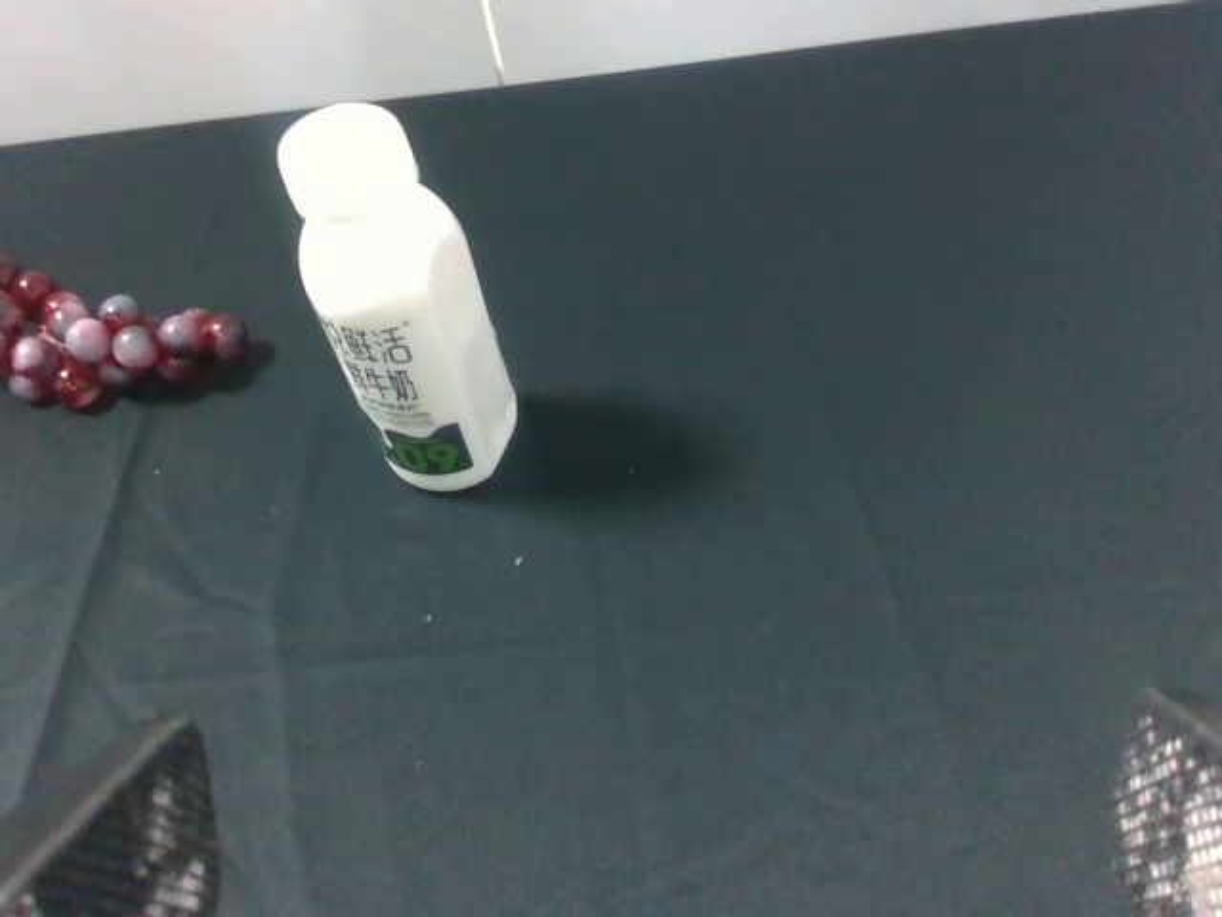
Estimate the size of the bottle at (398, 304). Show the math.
True size ≈ 15.4 cm
Endpoints: (332, 106), (460, 488)
Size in the image = sqrt((460 - 332)^2 + (488 - 106)^2) = 403 px
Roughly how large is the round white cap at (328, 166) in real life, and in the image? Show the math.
True size ≈ 4.0 cm
Endpoints: (285, 181), (405, 141)
Size in the image = sqrt((405 - 285)^2 + (181 - 141)^2) = 126 px
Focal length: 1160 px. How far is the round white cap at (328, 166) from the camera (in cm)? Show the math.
Depth = focal length * true size / size in the image = 1160 * 4.0 / 126 = 36.8 cm
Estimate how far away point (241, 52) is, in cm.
64.3
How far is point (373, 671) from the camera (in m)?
0.421
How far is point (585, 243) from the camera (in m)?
0.564
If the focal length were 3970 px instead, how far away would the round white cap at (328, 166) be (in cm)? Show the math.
Depth = focal length * true size / size in the image = 3970 * 4.0 / 126 = 126.0 cm
